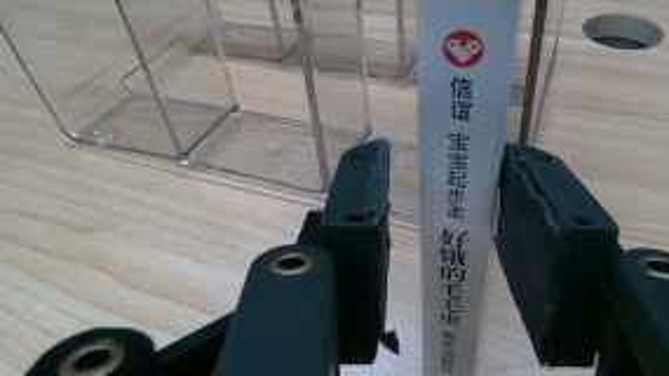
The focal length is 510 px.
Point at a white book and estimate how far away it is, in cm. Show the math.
Pixel: (468, 179)
Edge pixels: (418, 127), (506, 139)
Span in the image = sqrt((506 - 418)^2 + (139 - 127)^2) = 89 px
Real span ≈ 1.5 cm
Depth = focal length * real span / span in the image = 510 * 1.5 / 89 = 8.6 cm
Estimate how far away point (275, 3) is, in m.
0.289
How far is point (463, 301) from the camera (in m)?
0.123
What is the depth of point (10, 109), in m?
0.305
